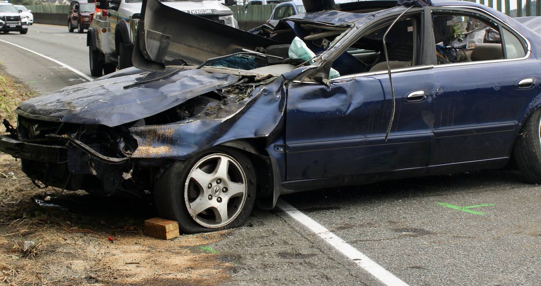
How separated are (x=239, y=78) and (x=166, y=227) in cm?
123

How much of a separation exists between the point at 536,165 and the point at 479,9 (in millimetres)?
1432

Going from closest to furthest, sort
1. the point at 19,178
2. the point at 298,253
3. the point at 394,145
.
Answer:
the point at 298,253, the point at 394,145, the point at 19,178

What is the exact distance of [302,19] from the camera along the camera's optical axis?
6874 mm

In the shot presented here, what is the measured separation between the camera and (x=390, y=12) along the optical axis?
627 cm

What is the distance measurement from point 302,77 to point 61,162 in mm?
1798

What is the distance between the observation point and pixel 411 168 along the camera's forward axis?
19.9 ft

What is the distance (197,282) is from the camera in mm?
4525

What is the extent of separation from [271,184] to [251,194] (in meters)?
0.16

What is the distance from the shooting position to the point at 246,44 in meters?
7.15

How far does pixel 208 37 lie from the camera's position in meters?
6.96

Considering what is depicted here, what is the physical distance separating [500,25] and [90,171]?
3.74m

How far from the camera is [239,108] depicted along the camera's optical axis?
540 centimetres

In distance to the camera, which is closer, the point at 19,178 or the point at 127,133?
the point at 127,133

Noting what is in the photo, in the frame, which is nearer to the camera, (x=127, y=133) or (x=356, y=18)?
(x=127, y=133)

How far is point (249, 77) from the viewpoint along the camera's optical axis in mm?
5684

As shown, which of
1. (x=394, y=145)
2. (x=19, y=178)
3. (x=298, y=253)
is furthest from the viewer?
(x=19, y=178)

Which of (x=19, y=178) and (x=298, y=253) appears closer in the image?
(x=298, y=253)

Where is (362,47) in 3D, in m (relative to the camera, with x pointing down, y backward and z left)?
(-0.87, -6.98, -0.84)

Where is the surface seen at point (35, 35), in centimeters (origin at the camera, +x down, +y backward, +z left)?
(-514, -3748, 1124)

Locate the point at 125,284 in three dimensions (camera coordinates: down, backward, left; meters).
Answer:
(0.81, -4.51, 0.83)

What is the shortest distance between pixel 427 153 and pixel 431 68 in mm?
695

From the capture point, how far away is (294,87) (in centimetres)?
563
